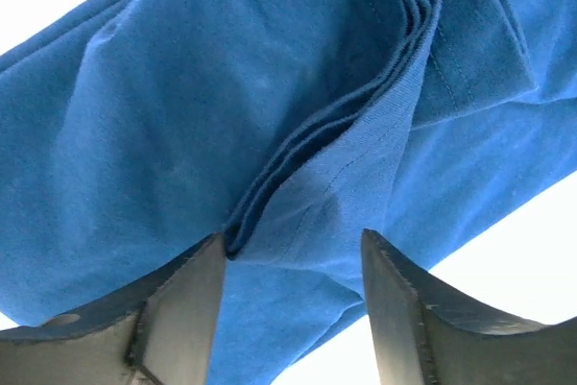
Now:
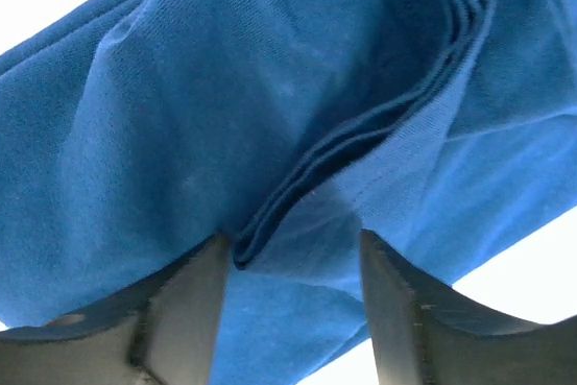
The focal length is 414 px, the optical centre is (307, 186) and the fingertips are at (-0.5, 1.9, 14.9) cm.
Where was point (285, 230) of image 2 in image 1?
[269, 217]
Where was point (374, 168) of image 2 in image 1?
[344, 153]
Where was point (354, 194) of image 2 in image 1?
[329, 179]
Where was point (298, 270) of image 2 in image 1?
[284, 257]
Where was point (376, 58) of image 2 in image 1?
[343, 53]
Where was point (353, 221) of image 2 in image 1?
[331, 206]
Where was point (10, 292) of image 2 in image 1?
[9, 279]
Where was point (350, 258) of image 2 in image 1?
[332, 243]
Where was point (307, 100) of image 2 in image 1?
[281, 93]
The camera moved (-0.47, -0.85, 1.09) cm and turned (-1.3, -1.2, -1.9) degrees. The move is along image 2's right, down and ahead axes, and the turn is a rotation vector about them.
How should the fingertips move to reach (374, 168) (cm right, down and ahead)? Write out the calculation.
Same point in image 1: (344, 153)
Lens distortion: small
With the camera's turn undone = (344, 153) rotated by (1.3, 1.2, 1.9) degrees = (354, 145)
Shift in y = 145 - 168 = -23 px
Pixels from centre = 145 - 186 = -41 px
Depth = (focal length · move down - pixels from centre · move ahead) / shift = (414 · (-0.85) - (-41) · 1.09) / (-23) = (-351.9 - (-44.69)) / (-23) = -307.21 / (-23) = 13.4 cm
Right of the camera = (x - centre x) · depth / focal length = (374 - 307) · 13.4 / 414 = 2.2 cm
Down from the camera = (y - centre y) · depth / focal length = (168 - 186) · 13.4 / 414 = -0.6 cm
From the fingertips = (right, down, depth) - fingertips = (2.2, -0.6, 13.4) - (-0.5, 1.9, 14.9) = (2.7, -2.5, -1.5) cm
Between the fingers? no
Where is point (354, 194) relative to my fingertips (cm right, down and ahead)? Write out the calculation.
Same point in image 1: (329, 179)
Lens distortion: small
With the camera's turn undone = (329, 179) rotated by (1.3, 1.2, 1.9) degrees = (338, 170)
Shift in y = 170 - 194 = -24 px
Pixels from centre = 170 - 186 = -16 px
Depth = (focal length · move down - pixels from centre · move ahead) / shift = (414 · (-0.85) - (-16) · 1.09) / (-24) = (-351.9 - (-17.44)) / (-24) = -334.46 / (-24) = 13.9 cm
Right of the camera = (x - centre x) · depth / focal length = (354 - 307) · 13.9 / 414 = 1.6 cm
Down from the camera = (y - centre y) · depth / focal length = (194 - 186) · 13.9 / 414 = 0.3 cm
From the fingertips = (right, down, depth) - fingertips = (1.6, 0.3, 13.9) - (-0.5, 1.9, 14.9) = (2.1, -1.6, -1.0) cm
Between the fingers? maybe
